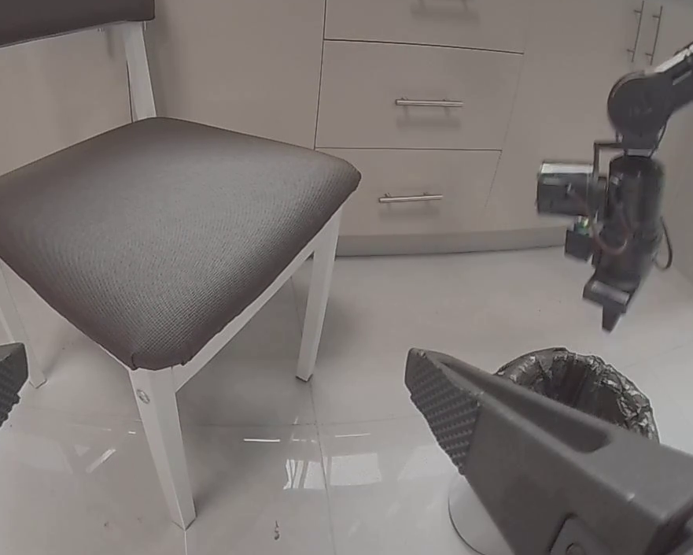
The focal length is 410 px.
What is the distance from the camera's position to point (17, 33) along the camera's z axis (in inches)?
12.11

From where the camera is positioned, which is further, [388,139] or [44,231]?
[388,139]

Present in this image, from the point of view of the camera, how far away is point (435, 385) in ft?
0.343

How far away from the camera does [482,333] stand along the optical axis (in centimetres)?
97.3

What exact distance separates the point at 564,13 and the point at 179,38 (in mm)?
818

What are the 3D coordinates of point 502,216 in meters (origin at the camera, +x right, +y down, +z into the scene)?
(0.404, -0.140, 1.073)

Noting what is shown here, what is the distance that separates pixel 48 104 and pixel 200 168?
47.8cm

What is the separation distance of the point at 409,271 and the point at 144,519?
0.805 meters

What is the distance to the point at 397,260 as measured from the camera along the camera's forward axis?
3.711 ft

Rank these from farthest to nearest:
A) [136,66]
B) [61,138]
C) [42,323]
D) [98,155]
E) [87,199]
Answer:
[42,323] → [61,138] → [136,66] → [98,155] → [87,199]

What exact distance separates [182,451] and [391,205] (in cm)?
71.1

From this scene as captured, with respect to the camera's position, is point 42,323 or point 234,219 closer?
point 234,219

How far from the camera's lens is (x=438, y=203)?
993mm

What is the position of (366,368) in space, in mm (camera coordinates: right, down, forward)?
(42, 179, 848)

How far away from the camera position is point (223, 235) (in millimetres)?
354

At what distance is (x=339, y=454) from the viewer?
700 mm

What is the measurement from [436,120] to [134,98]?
61.7 cm

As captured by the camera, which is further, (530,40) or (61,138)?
(530,40)

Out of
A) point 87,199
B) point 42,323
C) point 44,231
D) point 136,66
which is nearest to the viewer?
point 44,231

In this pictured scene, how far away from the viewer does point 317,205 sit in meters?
0.431

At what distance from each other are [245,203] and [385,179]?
56.4 centimetres

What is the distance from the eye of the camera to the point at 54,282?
0.274 m

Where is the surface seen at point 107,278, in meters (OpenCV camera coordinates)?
(-0.182, 0.009, 0.285)
